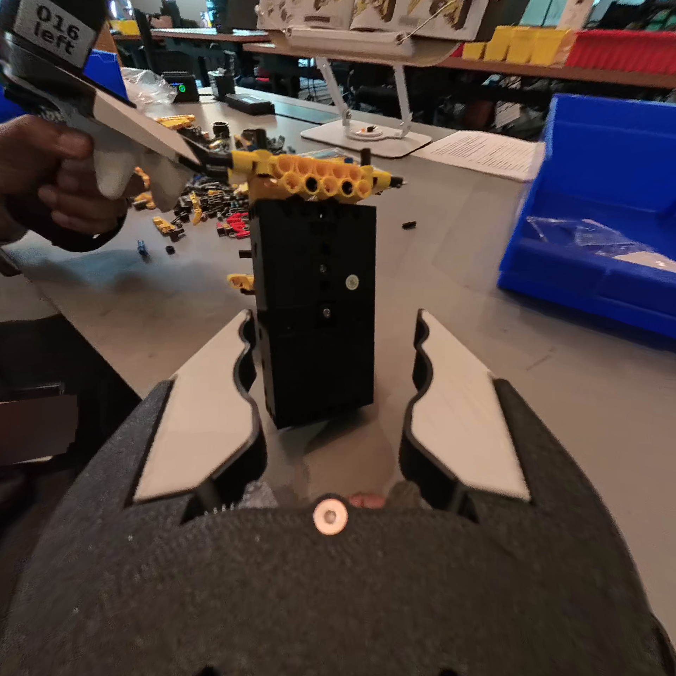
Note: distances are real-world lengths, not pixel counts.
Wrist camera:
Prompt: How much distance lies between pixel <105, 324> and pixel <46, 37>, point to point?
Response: 20.6 centimeters

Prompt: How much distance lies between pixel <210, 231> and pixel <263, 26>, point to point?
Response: 43.2 centimeters

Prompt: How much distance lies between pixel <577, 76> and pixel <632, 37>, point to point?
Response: 15.9 centimeters

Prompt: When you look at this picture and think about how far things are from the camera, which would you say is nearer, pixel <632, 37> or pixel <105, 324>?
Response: Pixel <105, 324>

